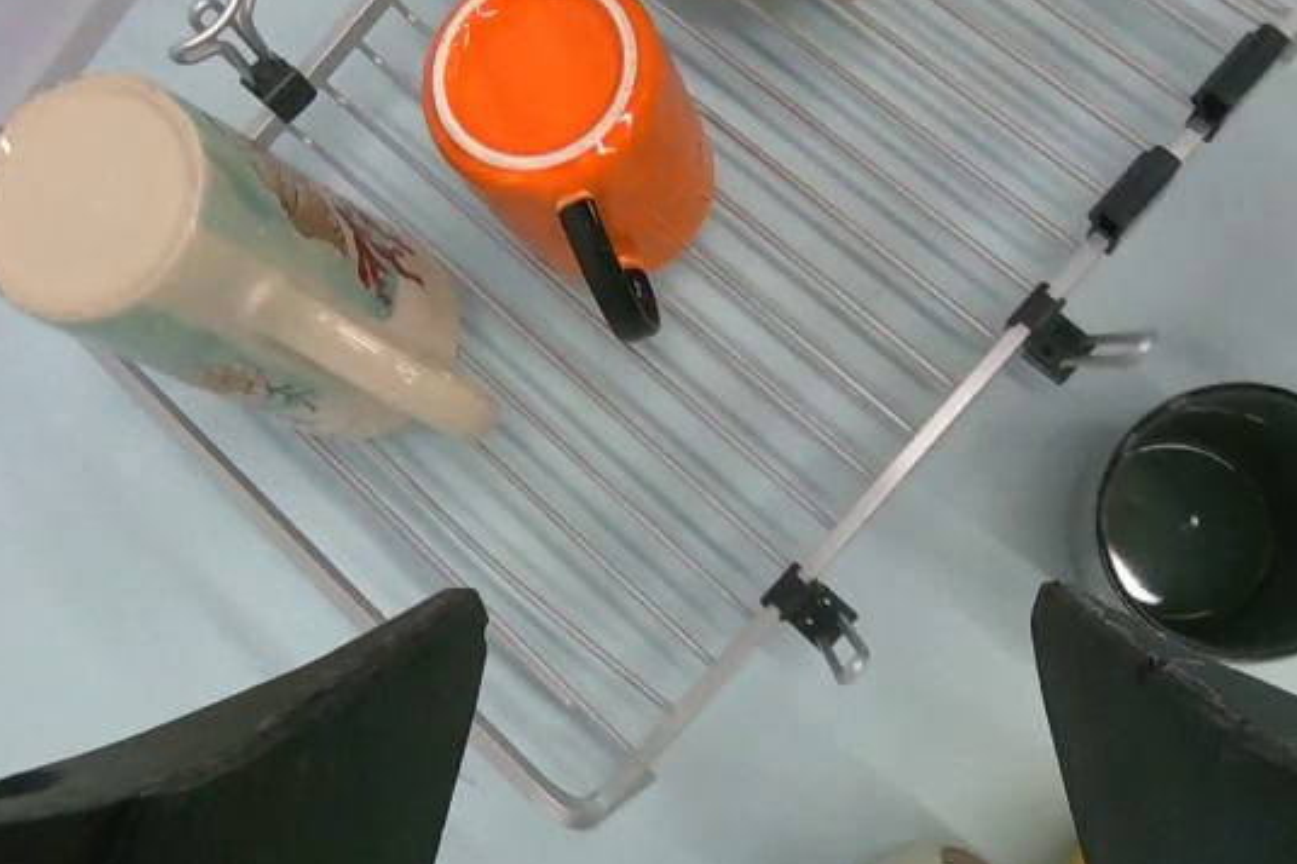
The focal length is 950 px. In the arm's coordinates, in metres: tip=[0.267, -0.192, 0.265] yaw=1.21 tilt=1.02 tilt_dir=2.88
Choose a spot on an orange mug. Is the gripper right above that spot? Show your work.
Orange mug: at (557, 102)
Spot straight below the gripper: (851, 614)
Error right in the image ≈ -0.085 m
Error up in the image ≈ 0.163 m
Image right, in the arm's axes = (cos(yaw), sin(yaw)) = (cos(1.21), sin(1.21)) = (0.353, 0.936)
Image up, in the arm's axes = (-sin(yaw), cos(yaw)) = (-0.936, 0.353)
Move = error right × image right + error up × image up = -0.085 × (0.353, 0.936) + 0.163 × (-0.936, 0.353) = (-0.183, -0.022) m
New position = tip + move = (0.267, -0.192) + (-0.183, -0.022) = (0.084, -0.214) m
Length of the move = √((-0.183)² + (-0.022)²) = 0.184 m
Lined up (within 0.02 m)? 0.184 ≥ 0.02, so no
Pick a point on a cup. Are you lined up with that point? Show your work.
Cup: at (148, 235)
Spot straight below the gripper: (851, 614)
Error right in the image ≈ -0.181 m
Error up in the image ≈ 0.104 m
Image right, in the arm's axes = (cos(yaw), sin(yaw)) = (cos(1.21), sin(1.21)) = (0.353, 0.936)
Image up, in the arm's axes = (-sin(yaw), cos(yaw)) = (-0.936, 0.353)
Move = error right × image right + error up × image up = -0.181 × (0.353, 0.936) + 0.104 × (-0.936, 0.353) = (-0.161, -0.133) m
New position = tip + move = (0.267, -0.192) + (-0.161, -0.133) = (0.106, -0.325) m
Length of the move = √((-0.161)² + (-0.133)²) = 0.209 m
Lined up (within 0.02 m)? 0.209 ≥ 0.02, so no
